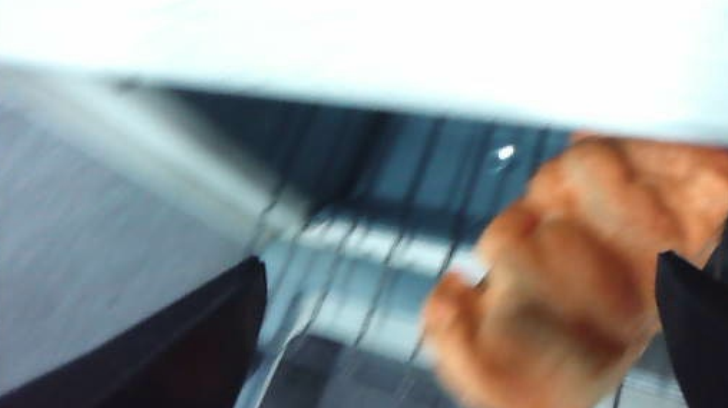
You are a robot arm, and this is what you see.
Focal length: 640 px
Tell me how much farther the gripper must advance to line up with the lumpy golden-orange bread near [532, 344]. It's 3.4 centimeters.
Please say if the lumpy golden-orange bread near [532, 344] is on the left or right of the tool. My answer: right.
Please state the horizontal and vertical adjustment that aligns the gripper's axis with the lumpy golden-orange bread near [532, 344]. Go 1.8 centimeters right and 4.5 centimeters down.
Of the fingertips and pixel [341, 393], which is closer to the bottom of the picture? Pixel [341, 393] is nearer the bottom of the picture than the fingertips.
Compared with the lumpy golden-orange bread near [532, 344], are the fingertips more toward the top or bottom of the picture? The fingertips are closer to the top edge than the lumpy golden-orange bread near [532, 344].
